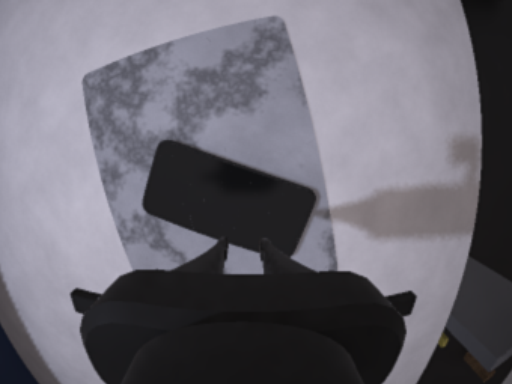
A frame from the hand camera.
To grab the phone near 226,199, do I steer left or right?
Should be left.
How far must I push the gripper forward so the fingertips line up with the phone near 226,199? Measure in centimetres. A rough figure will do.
Estimated 7 centimetres.
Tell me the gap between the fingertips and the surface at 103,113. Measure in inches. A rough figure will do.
Close to 7 inches.
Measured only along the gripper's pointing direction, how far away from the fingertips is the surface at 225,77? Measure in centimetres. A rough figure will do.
8 centimetres more.
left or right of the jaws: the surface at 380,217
Right.
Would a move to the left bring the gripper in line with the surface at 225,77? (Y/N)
Y
